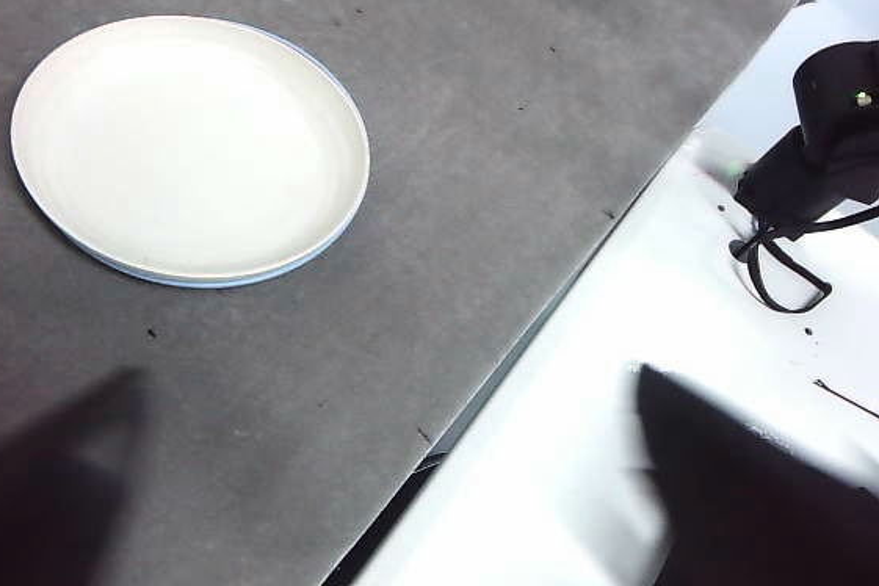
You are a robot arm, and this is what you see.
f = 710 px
Distance, please: fingertips to the blue plate at (198,281). (Unit: centimeters) Around 29.4cm
fingertips to the white plate at (188,149), forward component along the tool axis only in centimeters? Around 32.8cm
how far sideways is the white plate at (188,149) from the tool tip
(Unit: centimeters) Left 12.8cm
